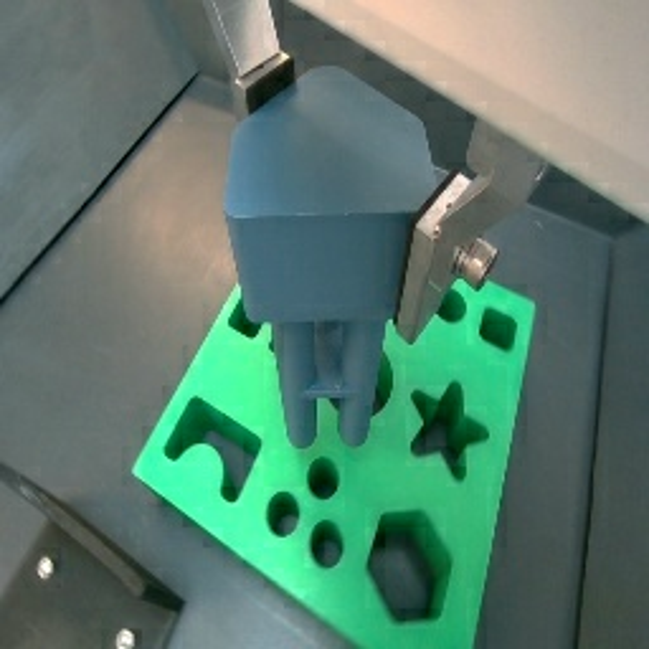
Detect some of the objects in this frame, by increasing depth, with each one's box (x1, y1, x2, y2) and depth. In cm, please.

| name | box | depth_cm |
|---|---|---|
| black metal bracket | [0, 464, 183, 649] | 27.5 |
| green shape sorting board | [134, 281, 535, 649] | 28.8 |

